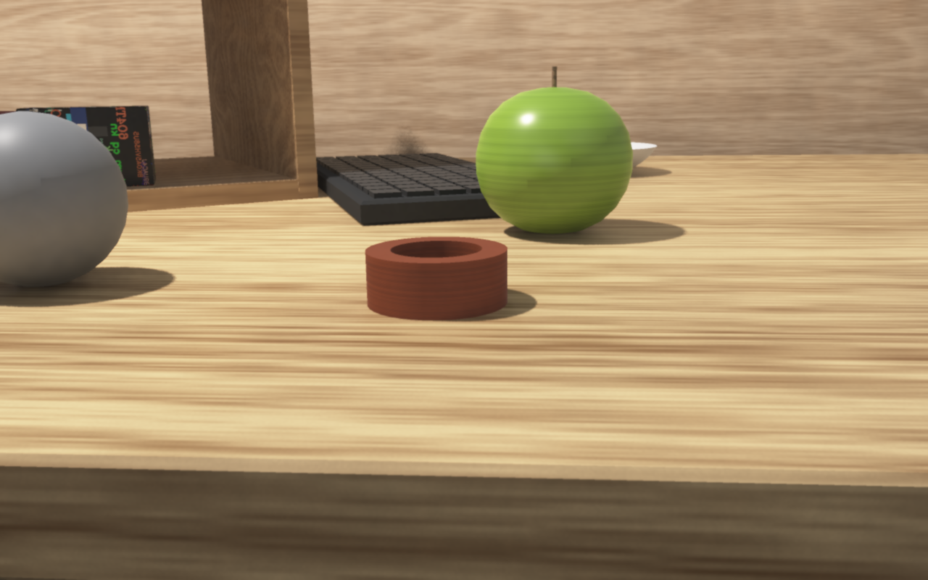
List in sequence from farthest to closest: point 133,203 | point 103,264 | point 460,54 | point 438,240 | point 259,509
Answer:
point 460,54 → point 133,203 → point 103,264 → point 438,240 → point 259,509

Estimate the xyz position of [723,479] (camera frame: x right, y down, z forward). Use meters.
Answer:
(0.050, 0.037, 0.162)

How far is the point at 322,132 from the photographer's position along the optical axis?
1.063m

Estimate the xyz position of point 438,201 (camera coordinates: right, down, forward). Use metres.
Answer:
(-0.014, -0.050, 0.468)

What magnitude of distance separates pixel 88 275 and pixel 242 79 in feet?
1.216

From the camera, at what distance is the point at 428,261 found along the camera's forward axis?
0.879 feet

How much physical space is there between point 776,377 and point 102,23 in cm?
105.9

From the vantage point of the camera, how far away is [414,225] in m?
0.461

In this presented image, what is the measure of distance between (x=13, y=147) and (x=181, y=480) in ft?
0.593

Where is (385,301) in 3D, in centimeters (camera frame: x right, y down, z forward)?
(-2.6, 0.4, 27.5)

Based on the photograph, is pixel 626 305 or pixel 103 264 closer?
pixel 626 305

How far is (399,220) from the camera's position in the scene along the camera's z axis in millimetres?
464

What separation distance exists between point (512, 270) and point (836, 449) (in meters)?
0.185

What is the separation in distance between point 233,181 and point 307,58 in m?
0.097

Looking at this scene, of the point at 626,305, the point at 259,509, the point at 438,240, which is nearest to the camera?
the point at 259,509

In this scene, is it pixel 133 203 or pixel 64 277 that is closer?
pixel 64 277

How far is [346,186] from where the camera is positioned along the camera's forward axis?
52.6cm

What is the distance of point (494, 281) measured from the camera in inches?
10.87

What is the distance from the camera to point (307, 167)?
577 mm

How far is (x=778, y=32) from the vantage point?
0.993 metres

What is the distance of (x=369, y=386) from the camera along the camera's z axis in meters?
0.211

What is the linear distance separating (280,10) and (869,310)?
0.434 meters

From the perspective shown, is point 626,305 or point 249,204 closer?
point 626,305
